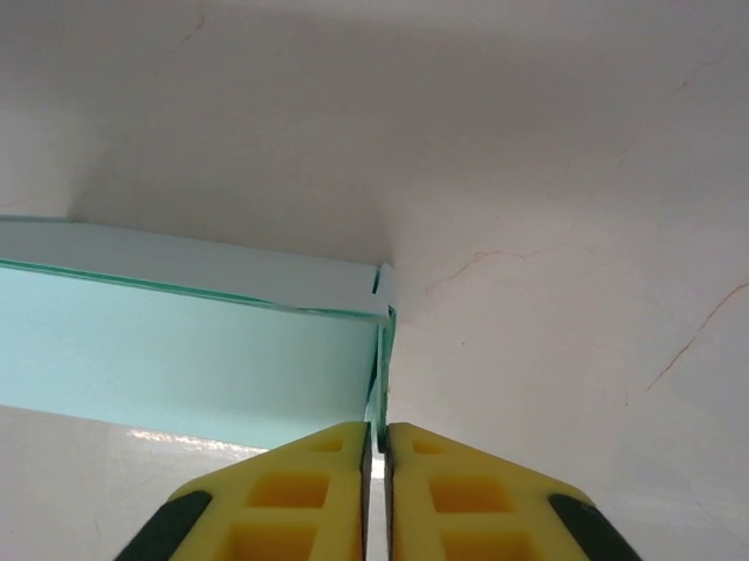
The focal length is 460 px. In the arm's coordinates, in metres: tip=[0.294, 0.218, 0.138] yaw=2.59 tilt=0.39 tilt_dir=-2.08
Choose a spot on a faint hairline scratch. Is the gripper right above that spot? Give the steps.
Faint hairline scratch: pixel (744, 285)
Spot straight below the gripper: (381, 333)
Error right in the picture ~ 0.167 m
Error up in the picture ~ 0.024 m
Picture right, in the arm's axes = (cos(yaw), sin(yaw)) = (cos(2.59), sin(2.59)) = (-0.852, 0.524)
Picture up, in the arm's axes = (-sin(yaw), cos(yaw)) = (-0.524, -0.852)
Move = error right * picture right + error up * picture up = 0.167 * (-0.852, 0.524) + 0.024 * (-0.524, -0.852) = (-0.155, 0.067) m
Goal = tip + move = (0.294, 0.218) + (-0.155, 0.067) = (0.139, 0.285) m
Length of the move = sqrt((-0.155)**2 + 0.067**2) = 0.169 m
Lined up (within 0.02 m)? 0.169 >= 0.02, so no
